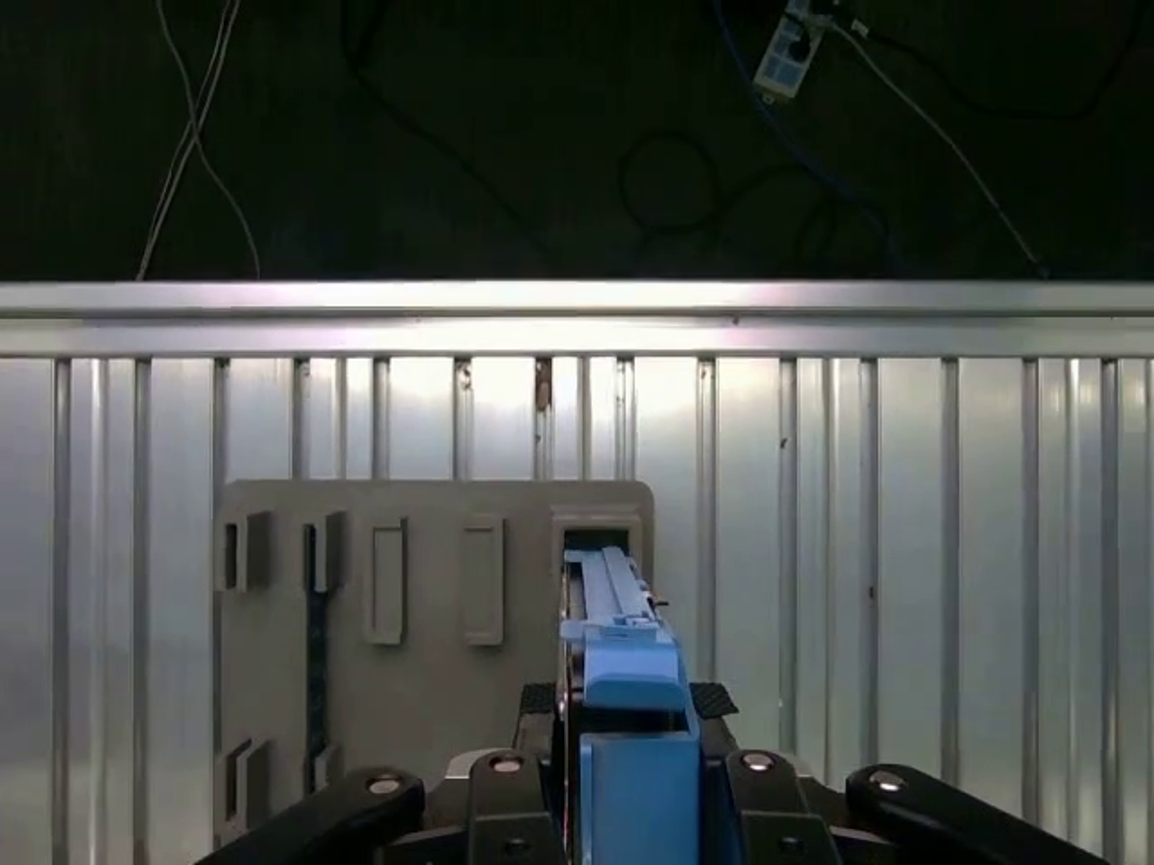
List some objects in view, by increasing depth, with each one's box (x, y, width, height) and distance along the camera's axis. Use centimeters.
- gray plastic tray: [215, 481, 438, 361], 33.3 cm
- white power strip: [754, 0, 68, 101], 115.7 cm

